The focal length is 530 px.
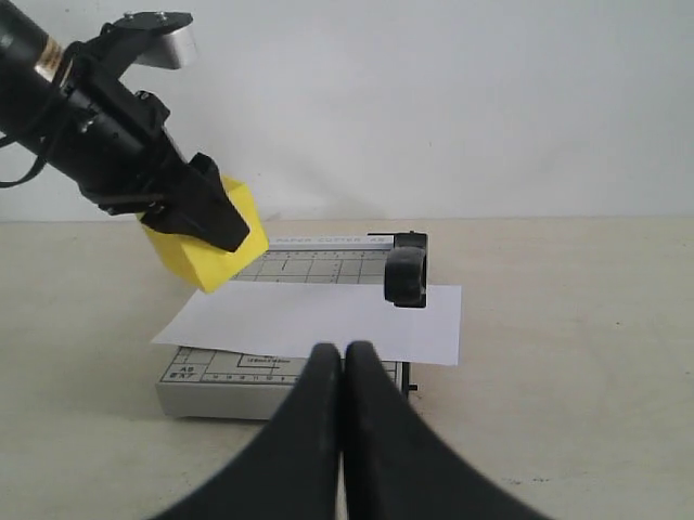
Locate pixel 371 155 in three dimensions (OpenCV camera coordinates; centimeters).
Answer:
(3.3, -10.4, 67.6)

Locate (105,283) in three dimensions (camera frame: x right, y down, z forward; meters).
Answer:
(-0.276, 0.053, 0.619)

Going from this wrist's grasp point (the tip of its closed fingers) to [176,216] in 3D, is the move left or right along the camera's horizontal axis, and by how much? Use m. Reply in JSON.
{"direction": "left", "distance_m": 0.106}

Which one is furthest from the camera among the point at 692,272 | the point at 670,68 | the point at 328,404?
the point at 670,68

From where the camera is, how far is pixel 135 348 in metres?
0.500

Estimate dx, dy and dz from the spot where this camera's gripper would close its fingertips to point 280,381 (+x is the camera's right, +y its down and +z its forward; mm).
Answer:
(-46, 71, 262)

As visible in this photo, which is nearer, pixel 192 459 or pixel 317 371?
pixel 317 371

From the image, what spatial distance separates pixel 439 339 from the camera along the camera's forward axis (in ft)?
1.347

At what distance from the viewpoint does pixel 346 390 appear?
0.096 metres

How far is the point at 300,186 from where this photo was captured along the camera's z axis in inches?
28.01

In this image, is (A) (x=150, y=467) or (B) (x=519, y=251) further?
(B) (x=519, y=251)

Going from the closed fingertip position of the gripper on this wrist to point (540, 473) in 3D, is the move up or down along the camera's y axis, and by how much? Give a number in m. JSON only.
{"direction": "down", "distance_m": 0.119}

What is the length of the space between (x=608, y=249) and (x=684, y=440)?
27.2 centimetres

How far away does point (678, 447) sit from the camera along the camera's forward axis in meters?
0.351

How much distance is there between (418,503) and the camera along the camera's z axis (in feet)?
0.203

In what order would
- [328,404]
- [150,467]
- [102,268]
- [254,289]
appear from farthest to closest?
[102,268], [254,289], [150,467], [328,404]

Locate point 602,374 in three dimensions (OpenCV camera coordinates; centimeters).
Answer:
(19.9, 10.6, 41.8)

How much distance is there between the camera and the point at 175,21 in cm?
32.4

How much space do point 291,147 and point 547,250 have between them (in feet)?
1.098

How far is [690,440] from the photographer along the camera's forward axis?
1.165ft

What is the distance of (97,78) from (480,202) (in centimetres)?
50.1

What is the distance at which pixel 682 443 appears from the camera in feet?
1.161

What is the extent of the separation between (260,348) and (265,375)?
0.032 metres

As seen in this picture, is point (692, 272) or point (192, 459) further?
point (692, 272)

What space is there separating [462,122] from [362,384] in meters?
0.585

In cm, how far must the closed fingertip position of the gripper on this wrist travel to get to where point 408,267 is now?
13.3

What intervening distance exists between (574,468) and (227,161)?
536mm
